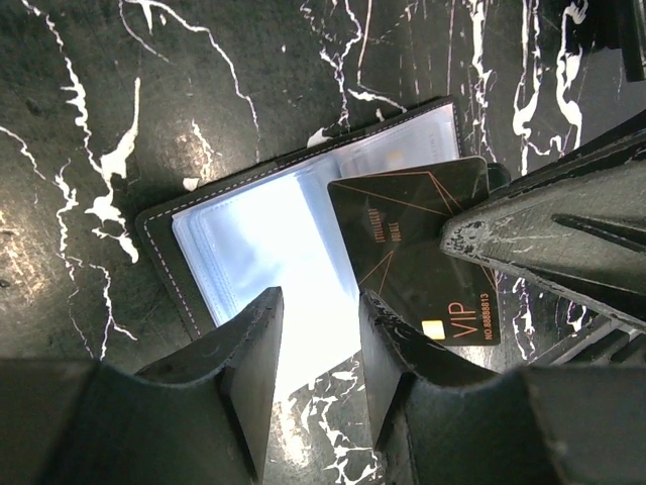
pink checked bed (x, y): No pink checked bed visible.
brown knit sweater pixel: No brown knit sweater visible.
spatial distance the black VIP credit card at x=424, y=244 to the point at x=543, y=271: 4 centimetres.
open card holder visible: Yes.
